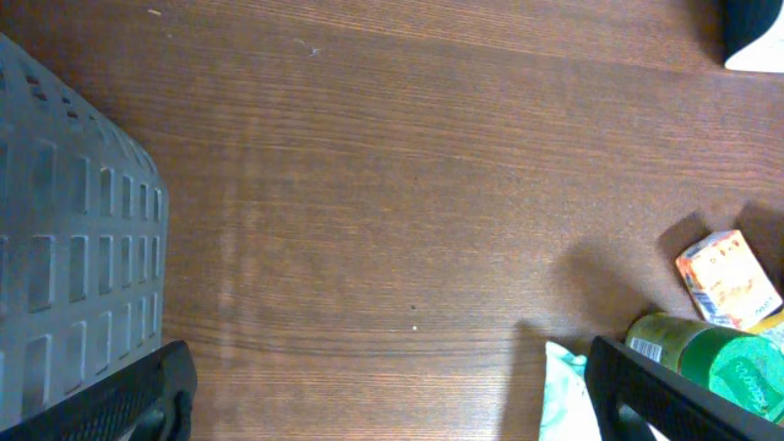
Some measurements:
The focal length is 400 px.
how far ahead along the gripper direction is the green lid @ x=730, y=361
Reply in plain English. The approach-axis offset between the TCP and the green lid @ x=730, y=361 is 12.9 centimeters.
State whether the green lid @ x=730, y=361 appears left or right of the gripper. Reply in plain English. Aligning the TCP with the green lid @ x=730, y=361 requires a shift to the right.
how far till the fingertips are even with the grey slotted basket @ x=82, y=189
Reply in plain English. To be level with the grey slotted basket, the gripper must still advance 9.5 centimeters.
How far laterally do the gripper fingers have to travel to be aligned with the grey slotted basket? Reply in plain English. Laterally, the grey slotted basket lies away from the gripper tips by 14.0 centimeters to the left.
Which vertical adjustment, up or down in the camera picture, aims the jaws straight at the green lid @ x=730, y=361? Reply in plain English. Aiming the end effector at the green lid @ x=730, y=361 requires, in the camera image, a move down.
